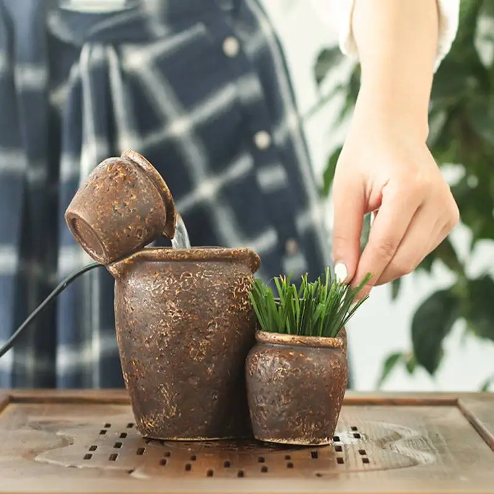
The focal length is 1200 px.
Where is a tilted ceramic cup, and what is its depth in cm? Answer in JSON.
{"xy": [120, 209], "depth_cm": 90.5}
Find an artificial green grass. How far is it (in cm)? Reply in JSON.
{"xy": [306, 305], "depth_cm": 91.2}
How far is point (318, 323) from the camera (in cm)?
91.1
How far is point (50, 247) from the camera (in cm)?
127.5
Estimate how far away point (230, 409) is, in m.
0.925
